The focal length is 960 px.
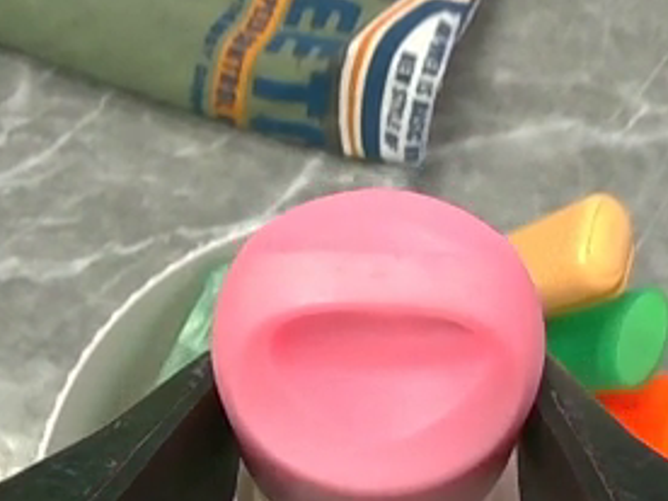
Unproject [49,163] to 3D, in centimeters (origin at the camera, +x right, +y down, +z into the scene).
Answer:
(-10.2, -3.1, 35.1)

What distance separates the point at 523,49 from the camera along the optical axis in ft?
1.284

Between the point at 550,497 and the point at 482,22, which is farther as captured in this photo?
the point at 482,22

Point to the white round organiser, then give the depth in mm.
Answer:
(114, 349), 234 mm

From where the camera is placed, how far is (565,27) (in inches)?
15.69

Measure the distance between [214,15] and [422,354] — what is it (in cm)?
26.4

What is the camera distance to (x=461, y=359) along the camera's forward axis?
0.115 metres

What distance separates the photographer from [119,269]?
1.103ft

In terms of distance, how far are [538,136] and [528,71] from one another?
3.1cm

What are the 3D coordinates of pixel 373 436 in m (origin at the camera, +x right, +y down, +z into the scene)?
(0.005, 0.022, 0.114)

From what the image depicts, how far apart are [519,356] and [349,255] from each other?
24 mm

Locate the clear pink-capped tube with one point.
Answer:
(381, 340)

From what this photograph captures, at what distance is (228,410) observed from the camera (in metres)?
0.116

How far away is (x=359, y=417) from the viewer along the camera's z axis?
0.115 m

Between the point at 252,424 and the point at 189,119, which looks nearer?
the point at 252,424

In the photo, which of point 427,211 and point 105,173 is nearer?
point 427,211

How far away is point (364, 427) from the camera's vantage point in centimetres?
11.4

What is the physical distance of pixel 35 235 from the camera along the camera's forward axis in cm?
33.9

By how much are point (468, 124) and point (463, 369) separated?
0.269 m
